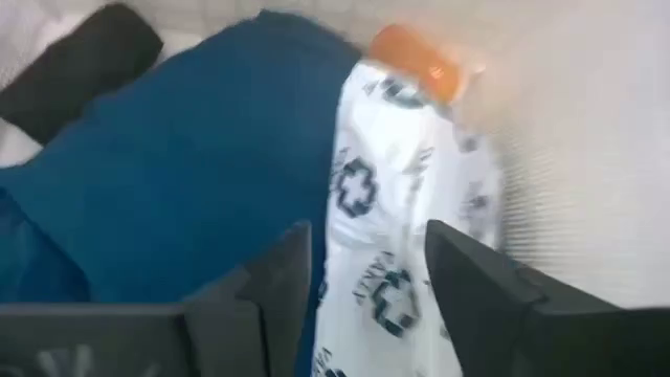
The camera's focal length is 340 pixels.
Work out how far point (588, 286) is from the camera's viewpoint. Roughly is fine.
17 cm
Distance of point (199, 131) from the lens? Roughly is fine.
16 cm
Work out how far point (62, 176) is from the camera's viewpoint. Roughly is fine.
14 cm
